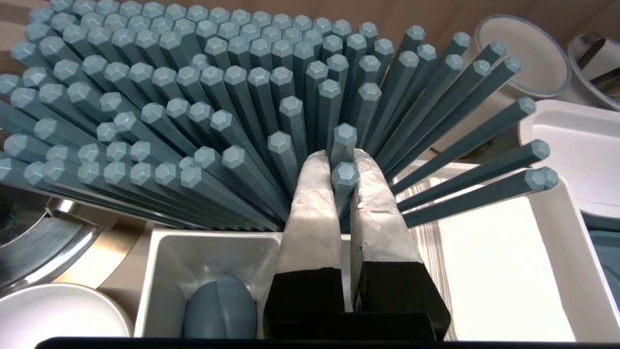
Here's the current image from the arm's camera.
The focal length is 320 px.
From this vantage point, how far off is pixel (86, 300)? 22.3 centimetres
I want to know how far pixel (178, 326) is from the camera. 20.4 centimetres
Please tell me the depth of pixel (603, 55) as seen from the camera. 34.1 centimetres
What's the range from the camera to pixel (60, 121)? 9.9 centimetres
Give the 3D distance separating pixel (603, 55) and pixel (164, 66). 44.6 centimetres
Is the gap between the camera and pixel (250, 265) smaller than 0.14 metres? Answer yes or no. no
